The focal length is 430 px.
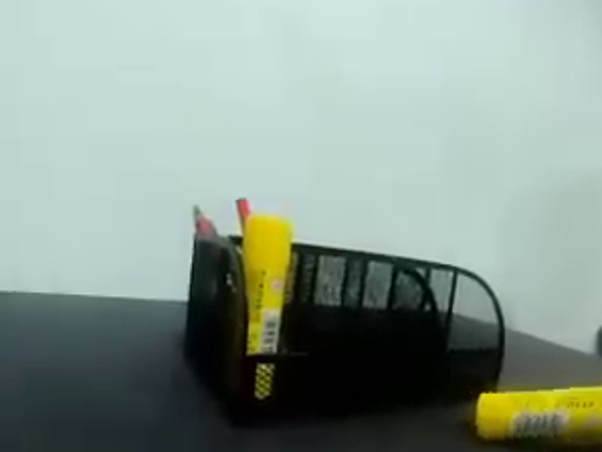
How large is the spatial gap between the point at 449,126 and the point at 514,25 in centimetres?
38.5

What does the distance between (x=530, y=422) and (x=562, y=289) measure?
95.4 centimetres

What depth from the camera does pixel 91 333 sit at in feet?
1.16

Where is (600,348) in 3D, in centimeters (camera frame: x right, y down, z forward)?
(96.1, 33.3, 108.5)

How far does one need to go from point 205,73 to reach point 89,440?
56.5 cm

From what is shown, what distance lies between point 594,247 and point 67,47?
130.2 cm

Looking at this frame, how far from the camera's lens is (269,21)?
653 millimetres

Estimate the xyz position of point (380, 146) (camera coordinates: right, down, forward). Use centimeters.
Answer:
(13.6, -14.4, 73.9)

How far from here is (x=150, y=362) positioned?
0.977 feet

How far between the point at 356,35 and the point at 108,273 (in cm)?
56.6

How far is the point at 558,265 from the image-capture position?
0.95 metres

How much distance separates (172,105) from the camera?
601 millimetres

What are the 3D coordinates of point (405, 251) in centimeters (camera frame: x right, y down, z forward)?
(18.9, 4.3, 76.7)

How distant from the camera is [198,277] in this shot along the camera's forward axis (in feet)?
1.05

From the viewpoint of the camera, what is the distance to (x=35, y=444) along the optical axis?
147mm

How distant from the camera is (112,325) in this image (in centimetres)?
39.6

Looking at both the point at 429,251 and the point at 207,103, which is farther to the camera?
the point at 429,251

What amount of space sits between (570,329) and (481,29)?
82.4cm

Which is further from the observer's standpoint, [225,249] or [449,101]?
[449,101]

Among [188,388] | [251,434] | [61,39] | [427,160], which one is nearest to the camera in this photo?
[251,434]

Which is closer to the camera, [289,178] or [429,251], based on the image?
[289,178]

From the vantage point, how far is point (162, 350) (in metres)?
0.34

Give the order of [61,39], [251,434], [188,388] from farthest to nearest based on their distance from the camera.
[61,39], [188,388], [251,434]
